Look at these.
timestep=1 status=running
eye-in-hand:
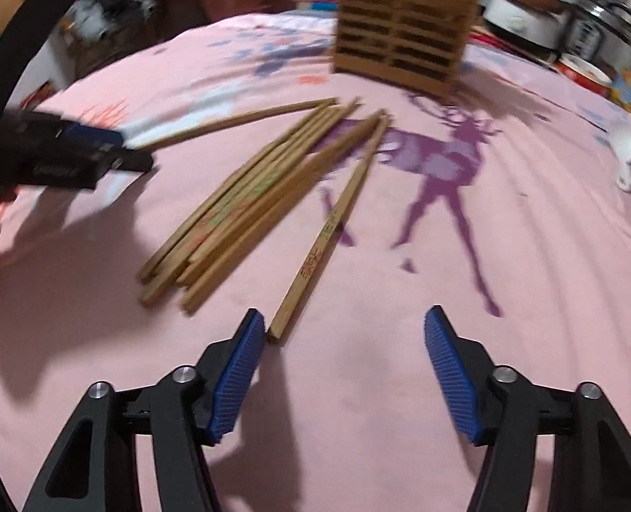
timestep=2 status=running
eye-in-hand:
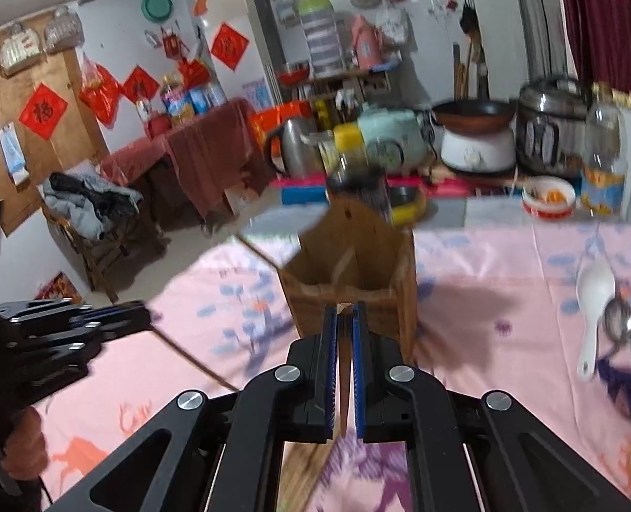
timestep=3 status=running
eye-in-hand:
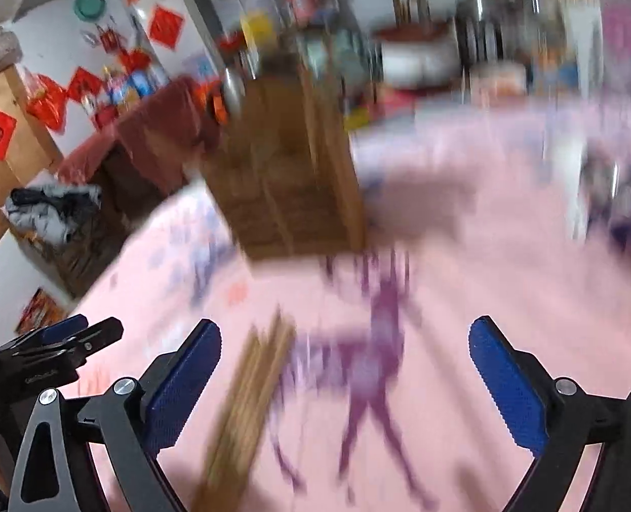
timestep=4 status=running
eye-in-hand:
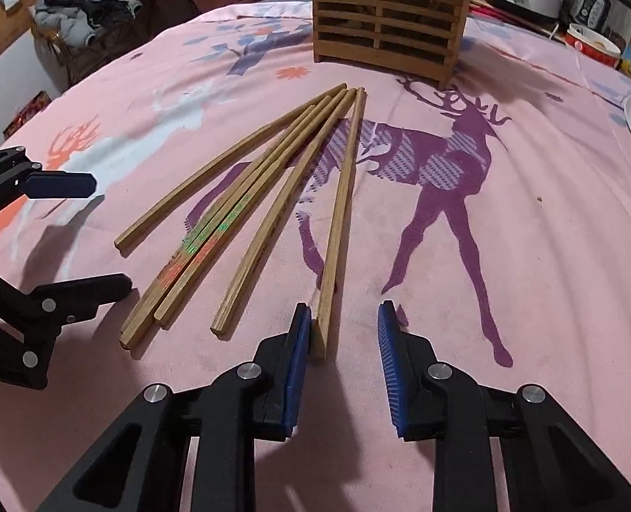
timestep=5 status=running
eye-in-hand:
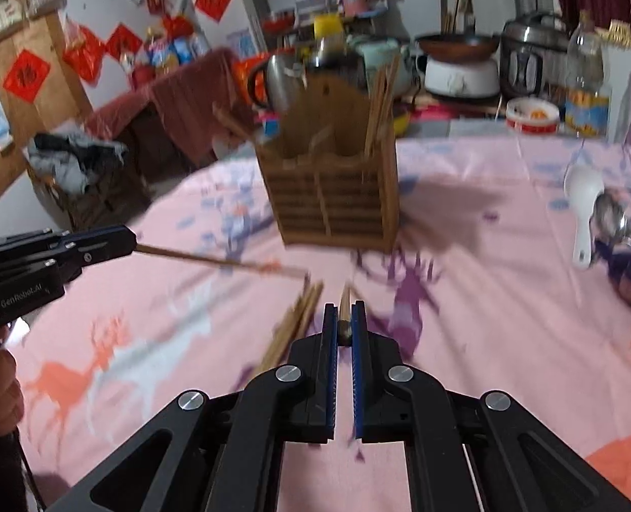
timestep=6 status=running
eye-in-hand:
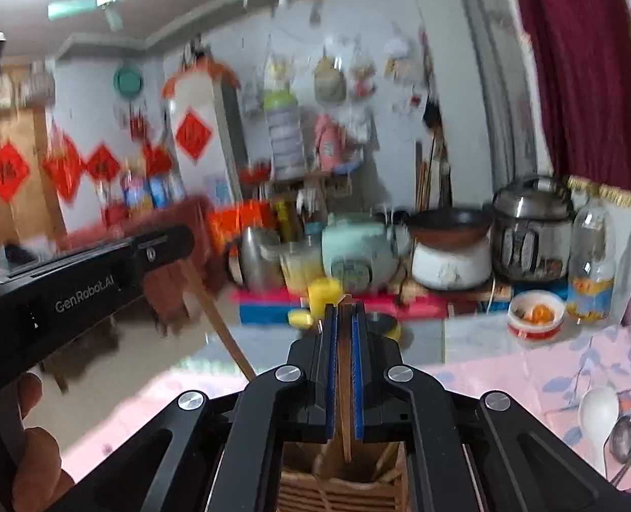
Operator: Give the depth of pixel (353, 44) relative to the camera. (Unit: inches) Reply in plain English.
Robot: I'd say 76.0 inches.
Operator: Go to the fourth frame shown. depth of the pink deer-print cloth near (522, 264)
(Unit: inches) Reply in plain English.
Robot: About 5.2 inches from the camera.
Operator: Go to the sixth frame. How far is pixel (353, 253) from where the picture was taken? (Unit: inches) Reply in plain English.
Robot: Somewhere near 32.8 inches.
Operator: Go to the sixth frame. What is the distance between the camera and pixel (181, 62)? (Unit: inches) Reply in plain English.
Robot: Maybe 82.5 inches.
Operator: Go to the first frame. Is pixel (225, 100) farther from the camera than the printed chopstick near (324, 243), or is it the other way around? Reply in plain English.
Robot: That's pixel (225, 100).
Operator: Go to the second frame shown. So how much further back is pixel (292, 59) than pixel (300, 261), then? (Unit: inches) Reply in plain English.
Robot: Roughly 74.3 inches farther from the camera.
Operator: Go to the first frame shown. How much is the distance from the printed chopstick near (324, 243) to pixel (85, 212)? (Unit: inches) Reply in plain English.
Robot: ~6.7 inches
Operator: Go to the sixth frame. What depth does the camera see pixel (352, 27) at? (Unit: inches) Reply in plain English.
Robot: About 73.8 inches.
